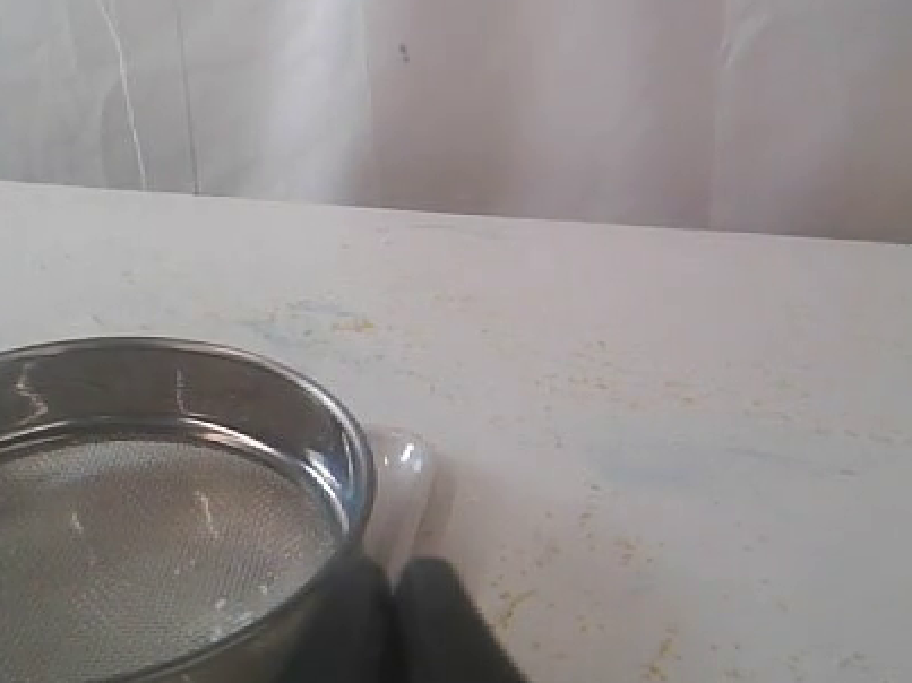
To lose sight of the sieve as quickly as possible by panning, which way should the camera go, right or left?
right

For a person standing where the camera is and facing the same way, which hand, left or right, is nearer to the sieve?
left

